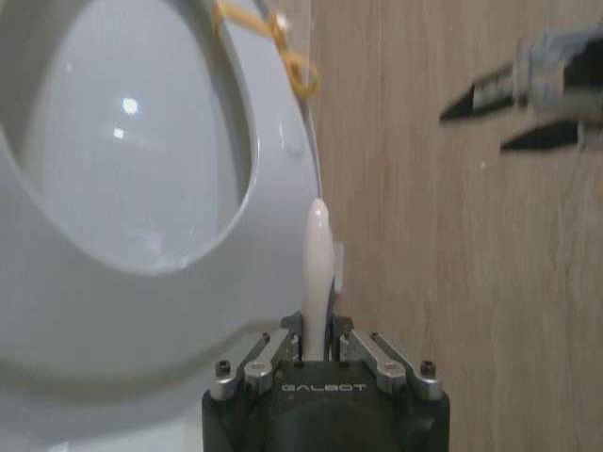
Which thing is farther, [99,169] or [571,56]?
[99,169]

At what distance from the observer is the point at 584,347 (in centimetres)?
39.7

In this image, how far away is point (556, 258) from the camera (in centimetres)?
42.2

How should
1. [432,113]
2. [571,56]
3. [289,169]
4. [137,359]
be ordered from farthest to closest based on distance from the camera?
[432,113] → [289,169] → [137,359] → [571,56]

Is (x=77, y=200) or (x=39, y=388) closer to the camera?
(x=39, y=388)

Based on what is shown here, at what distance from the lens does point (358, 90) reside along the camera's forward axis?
0.706 m

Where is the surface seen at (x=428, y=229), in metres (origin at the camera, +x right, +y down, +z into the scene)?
(0.228, -0.002, 0.562)

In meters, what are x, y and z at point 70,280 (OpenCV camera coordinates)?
(-0.169, 0.027, 0.221)

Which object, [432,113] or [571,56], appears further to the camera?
[432,113]

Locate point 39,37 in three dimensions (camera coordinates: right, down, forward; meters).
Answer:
(-0.247, -0.135, 0.286)

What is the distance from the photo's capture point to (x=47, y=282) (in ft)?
0.705

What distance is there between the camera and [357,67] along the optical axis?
70.6cm

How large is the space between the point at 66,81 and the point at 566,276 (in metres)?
0.618

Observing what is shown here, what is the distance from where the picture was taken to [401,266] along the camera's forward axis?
0.588m

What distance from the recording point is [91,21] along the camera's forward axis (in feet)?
1.045

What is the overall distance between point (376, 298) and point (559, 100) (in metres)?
0.454

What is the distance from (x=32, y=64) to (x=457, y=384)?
61.5 cm

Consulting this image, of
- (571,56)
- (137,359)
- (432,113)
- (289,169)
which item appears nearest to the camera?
(571,56)

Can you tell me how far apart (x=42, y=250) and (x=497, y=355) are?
0.550 m

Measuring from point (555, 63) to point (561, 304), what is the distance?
0.329 meters

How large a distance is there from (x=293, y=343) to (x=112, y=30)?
332 millimetres

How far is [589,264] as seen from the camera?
1.311 ft

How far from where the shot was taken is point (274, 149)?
0.338 m
